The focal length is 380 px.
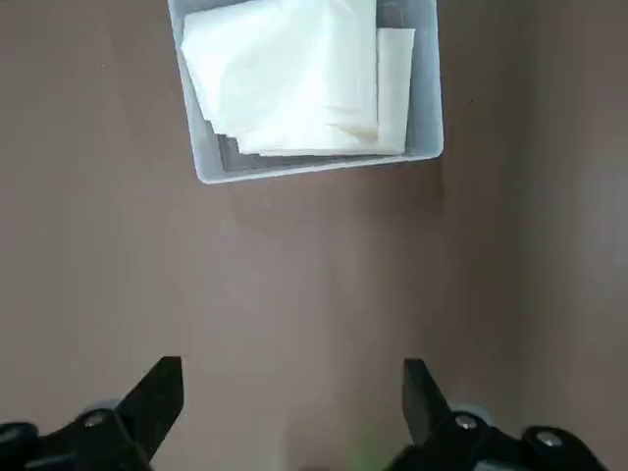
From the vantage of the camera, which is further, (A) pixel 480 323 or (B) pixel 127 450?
(A) pixel 480 323

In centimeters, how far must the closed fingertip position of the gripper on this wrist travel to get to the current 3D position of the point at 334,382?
53.4

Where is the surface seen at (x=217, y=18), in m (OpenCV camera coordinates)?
(-0.125, -0.284, 0.481)

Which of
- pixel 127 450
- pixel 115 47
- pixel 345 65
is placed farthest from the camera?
pixel 115 47

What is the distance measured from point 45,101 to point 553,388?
948mm

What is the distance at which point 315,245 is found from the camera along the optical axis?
0.61 meters

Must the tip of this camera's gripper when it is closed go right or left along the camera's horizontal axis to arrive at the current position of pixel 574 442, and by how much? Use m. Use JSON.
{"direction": "right", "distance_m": 0.069}

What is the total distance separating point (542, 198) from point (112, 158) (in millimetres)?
676

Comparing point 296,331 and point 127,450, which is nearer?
point 127,450

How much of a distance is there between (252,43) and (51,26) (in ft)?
1.03

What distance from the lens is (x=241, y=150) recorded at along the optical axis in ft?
1.83

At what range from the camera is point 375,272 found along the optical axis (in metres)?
0.62

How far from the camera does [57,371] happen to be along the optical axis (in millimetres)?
647

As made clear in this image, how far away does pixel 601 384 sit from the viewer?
65.6 centimetres

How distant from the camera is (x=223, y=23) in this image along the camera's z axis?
0.48 metres

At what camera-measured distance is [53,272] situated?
616 mm

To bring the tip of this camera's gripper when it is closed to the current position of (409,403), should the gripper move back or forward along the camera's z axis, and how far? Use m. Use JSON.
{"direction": "back", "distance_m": 0.026}

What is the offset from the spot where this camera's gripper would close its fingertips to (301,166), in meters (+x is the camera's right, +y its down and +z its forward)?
(-0.012, -0.159, 0.397)

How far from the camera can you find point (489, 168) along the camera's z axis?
1.941 feet

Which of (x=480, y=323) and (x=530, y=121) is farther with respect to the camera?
(x=480, y=323)

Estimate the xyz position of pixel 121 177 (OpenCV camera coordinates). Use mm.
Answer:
(-303, -100, 591)

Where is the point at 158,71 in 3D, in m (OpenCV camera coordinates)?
(-0.235, -0.254, 0.566)

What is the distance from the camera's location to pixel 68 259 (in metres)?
0.61

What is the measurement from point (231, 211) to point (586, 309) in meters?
0.61

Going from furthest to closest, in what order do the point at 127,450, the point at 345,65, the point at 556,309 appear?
the point at 556,309 > the point at 345,65 > the point at 127,450

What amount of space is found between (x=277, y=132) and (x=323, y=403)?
45.7cm

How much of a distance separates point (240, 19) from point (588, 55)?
1.665ft
